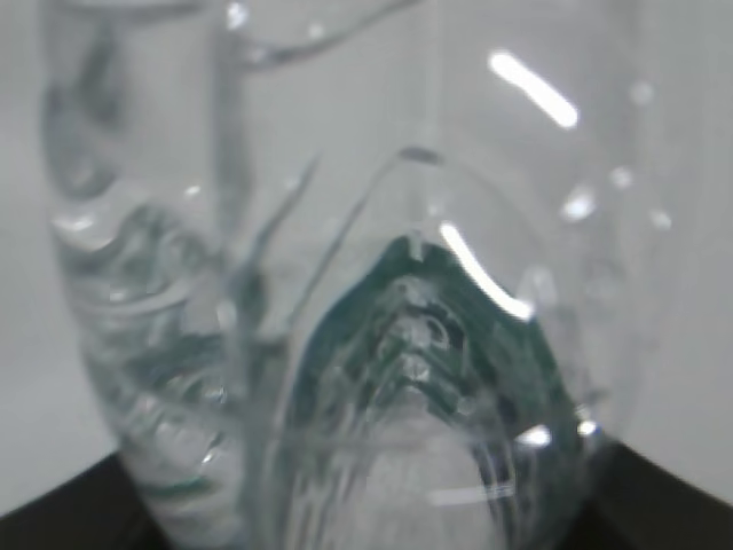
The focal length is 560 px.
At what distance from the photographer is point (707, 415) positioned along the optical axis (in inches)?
13.00

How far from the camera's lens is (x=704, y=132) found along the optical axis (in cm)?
35.0

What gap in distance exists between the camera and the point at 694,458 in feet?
1.07

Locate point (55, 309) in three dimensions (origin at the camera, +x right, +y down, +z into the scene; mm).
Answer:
(-136, 24, 247)

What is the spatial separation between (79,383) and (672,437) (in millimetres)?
324

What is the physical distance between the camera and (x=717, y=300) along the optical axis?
1.097 feet

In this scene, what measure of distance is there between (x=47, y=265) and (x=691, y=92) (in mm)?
371

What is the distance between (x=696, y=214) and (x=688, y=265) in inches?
1.23

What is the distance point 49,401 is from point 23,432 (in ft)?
0.05

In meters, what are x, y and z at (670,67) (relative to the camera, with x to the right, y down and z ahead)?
(0.189, -0.117, 0.355)

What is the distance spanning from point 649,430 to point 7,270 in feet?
1.11

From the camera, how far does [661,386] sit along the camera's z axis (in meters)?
0.33

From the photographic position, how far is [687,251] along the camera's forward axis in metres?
0.34

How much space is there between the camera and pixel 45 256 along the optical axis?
23.5cm

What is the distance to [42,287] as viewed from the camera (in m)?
0.24

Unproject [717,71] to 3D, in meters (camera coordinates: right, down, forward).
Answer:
(0.217, -0.114, 0.352)

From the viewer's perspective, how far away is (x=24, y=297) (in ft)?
0.75

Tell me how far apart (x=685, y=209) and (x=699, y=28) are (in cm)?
11.6
